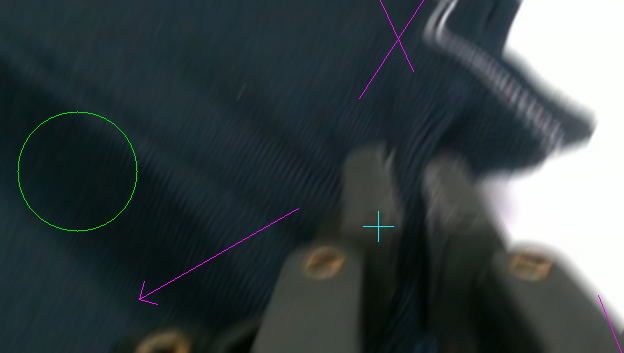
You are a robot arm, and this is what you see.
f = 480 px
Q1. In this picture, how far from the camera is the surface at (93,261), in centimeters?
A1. About 14.0cm.

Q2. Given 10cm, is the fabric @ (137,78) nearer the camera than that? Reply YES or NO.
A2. NO.

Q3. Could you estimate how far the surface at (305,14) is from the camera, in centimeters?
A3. About 18.8cm.

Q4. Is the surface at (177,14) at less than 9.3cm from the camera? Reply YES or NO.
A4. NO.

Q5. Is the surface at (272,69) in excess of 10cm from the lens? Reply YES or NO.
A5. YES.

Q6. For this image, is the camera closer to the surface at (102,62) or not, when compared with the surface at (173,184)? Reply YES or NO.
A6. NO.

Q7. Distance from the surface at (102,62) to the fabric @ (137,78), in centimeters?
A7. About 1.6cm.

